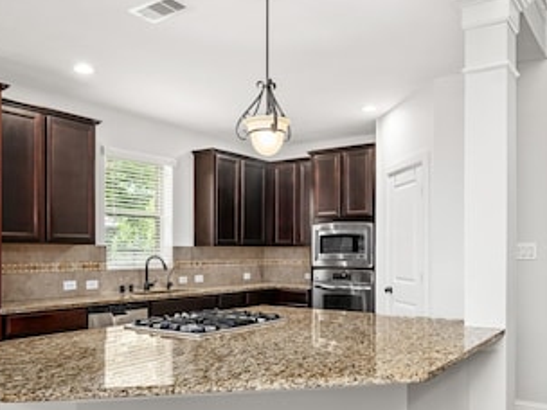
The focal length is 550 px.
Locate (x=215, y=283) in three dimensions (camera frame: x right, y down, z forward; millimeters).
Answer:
(-675, 928, 6406)

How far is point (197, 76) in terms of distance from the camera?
4.40 metres

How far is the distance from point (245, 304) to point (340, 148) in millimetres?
1972

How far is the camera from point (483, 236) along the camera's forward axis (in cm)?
277

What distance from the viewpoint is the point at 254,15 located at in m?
3.30

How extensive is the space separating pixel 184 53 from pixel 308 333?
2.26 meters

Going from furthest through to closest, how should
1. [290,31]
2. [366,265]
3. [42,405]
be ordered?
[366,265]
[290,31]
[42,405]

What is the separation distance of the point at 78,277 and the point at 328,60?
9.50ft

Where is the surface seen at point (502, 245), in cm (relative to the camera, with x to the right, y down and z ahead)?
(115, 21, 271)

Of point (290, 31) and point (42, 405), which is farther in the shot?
point (290, 31)

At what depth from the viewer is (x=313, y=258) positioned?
599cm

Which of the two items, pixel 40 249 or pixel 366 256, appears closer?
pixel 40 249

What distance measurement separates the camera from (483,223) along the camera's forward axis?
2.78 metres

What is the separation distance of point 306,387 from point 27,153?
11.4ft

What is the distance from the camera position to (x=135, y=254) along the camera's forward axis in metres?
5.60

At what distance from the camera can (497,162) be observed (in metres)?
2.76

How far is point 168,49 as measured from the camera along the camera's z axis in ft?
12.7

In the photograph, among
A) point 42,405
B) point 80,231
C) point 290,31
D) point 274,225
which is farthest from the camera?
point 274,225

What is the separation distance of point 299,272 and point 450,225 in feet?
10.2

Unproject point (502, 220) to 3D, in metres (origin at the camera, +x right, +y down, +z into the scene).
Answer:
(1.15, 0.08, 2.73)

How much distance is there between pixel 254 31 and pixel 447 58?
4.69 feet

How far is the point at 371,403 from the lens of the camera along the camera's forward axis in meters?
1.98
